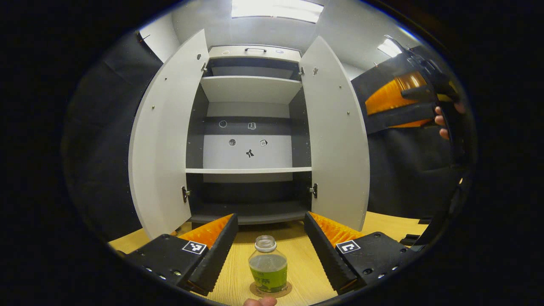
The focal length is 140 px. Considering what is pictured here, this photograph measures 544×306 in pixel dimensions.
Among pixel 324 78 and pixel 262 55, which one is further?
pixel 262 55

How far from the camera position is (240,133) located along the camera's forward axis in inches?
26.78

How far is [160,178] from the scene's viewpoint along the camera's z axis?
22.1 centimetres

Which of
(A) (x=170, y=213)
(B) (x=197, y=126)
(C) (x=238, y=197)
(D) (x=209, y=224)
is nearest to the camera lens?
(D) (x=209, y=224)

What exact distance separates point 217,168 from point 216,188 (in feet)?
0.392

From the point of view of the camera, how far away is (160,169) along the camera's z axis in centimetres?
22.4

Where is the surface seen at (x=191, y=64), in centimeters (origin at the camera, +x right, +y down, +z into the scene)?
(-27.0, -34.5, 29.3)

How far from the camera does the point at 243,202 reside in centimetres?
62.7

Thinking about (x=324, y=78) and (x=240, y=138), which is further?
(x=240, y=138)

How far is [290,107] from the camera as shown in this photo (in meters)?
0.730

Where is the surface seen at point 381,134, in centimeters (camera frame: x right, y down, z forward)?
(90.4, -19.2, 83.5)

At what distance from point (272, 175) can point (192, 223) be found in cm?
45.8

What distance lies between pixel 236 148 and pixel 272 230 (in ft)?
1.582

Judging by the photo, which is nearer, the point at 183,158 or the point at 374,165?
the point at 183,158

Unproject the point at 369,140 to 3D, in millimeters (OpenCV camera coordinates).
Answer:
(835, -147, 939)

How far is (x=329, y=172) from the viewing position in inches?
14.60

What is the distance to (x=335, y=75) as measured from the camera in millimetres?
298

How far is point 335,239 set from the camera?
0.081 meters

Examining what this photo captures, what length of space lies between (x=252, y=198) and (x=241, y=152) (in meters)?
0.271

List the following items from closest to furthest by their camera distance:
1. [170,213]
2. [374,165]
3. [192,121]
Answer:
1. [170,213]
2. [192,121]
3. [374,165]

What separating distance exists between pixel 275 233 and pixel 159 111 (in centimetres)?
63.2

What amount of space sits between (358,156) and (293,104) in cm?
51.3

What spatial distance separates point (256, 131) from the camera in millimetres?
699
